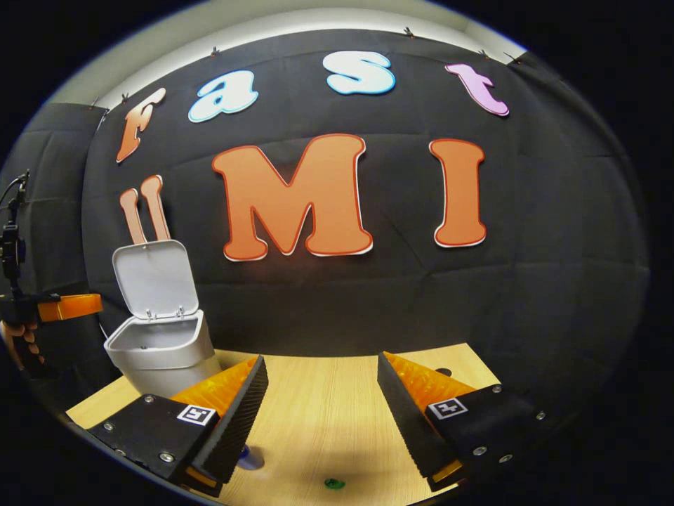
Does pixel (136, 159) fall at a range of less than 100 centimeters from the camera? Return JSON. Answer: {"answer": true}
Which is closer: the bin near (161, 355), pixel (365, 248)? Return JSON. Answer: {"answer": "bin near (161, 355)"}
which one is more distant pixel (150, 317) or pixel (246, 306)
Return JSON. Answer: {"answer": "pixel (246, 306)"}
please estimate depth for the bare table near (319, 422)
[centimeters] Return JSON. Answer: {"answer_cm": 44.7}
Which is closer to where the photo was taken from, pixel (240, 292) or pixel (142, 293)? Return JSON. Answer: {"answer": "pixel (142, 293)"}
